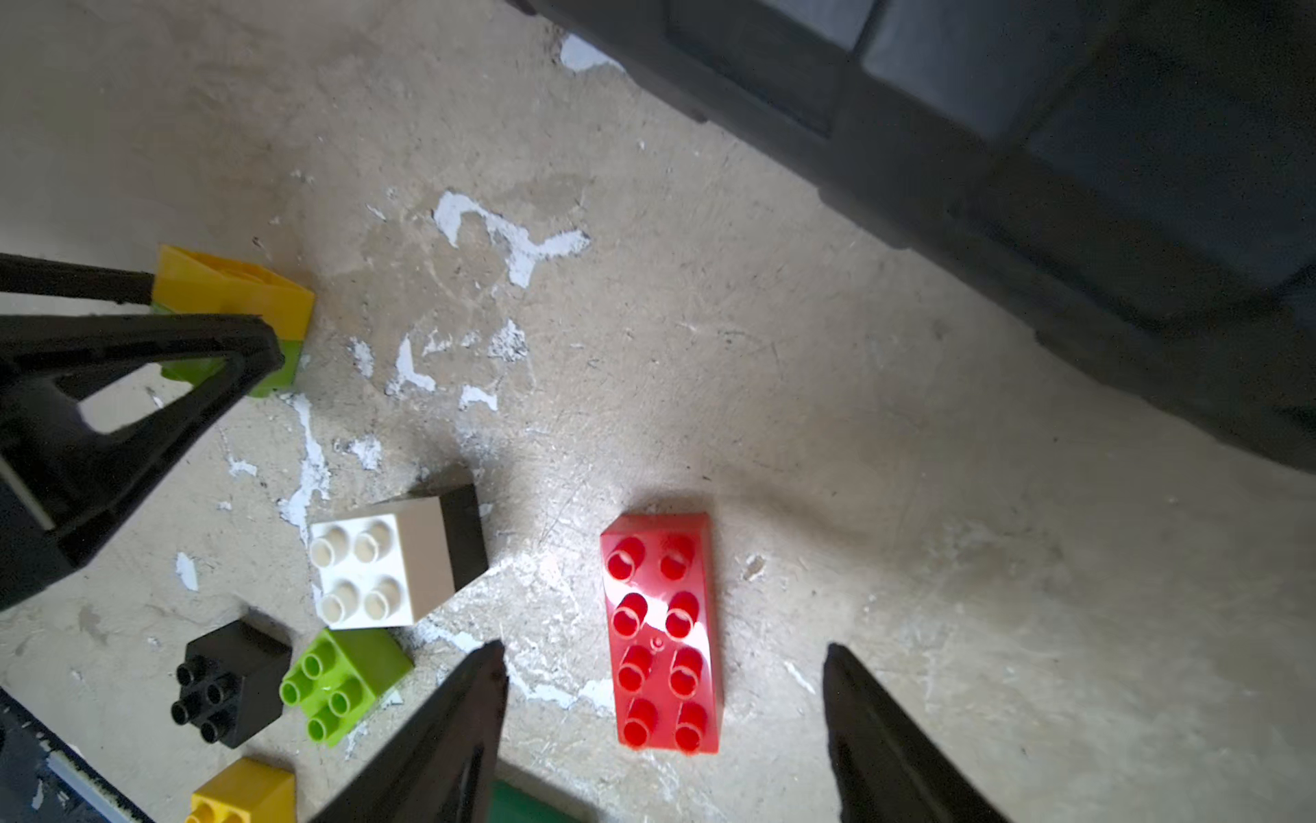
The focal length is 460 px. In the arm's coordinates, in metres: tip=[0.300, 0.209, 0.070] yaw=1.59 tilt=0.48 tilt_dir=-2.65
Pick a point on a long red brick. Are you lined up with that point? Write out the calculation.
Long red brick: pixel (659, 632)
Going straight down, the gripper lands at: (690, 588)
Error right in the picture ~ -0.010 m
Error up in the picture ~ -0.014 m
Picture right, in the arm's axes = (cos(yaw), sin(yaw)) = (cos(1.59), sin(1.59)) = (-0.019, 1.000)
Picture up, in the arm's axes = (-sin(yaw), cos(yaw)) = (-1.000, -0.019)
Move = error right * picture right + error up * picture up = -0.010 * (-0.019, 1.000) + (-0.014) * (-1.000, -0.019) = (0.014, -0.010) m
New position = tip + move = (0.300, 0.209) + (0.014, -0.010) = (0.314, 0.199) m
Length of the move = sqrt(0.014**2 + (-0.010)**2) = 0.017 m
Lined up (within 0.02 m)? 0.017 < 0.02, so yes
